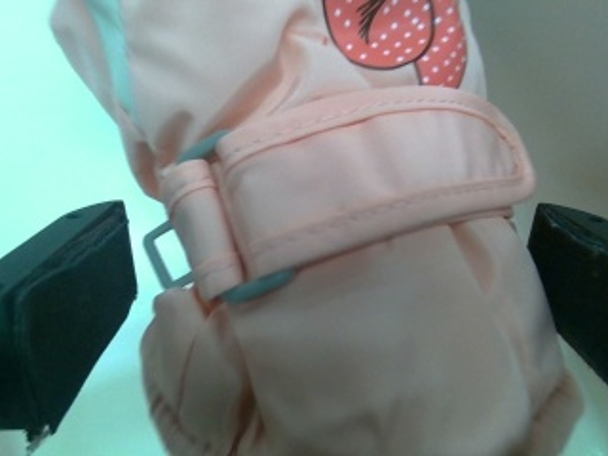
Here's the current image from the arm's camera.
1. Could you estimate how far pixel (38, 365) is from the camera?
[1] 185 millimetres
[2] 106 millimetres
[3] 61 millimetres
3
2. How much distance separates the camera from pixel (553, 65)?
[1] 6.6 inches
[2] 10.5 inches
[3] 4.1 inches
1
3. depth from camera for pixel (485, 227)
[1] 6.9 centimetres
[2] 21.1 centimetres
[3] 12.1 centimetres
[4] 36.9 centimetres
1
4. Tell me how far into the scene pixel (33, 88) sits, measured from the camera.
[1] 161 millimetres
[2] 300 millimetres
1
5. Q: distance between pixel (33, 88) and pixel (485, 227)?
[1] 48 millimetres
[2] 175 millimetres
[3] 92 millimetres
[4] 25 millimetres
2
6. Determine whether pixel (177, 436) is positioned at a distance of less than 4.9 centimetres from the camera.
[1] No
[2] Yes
1
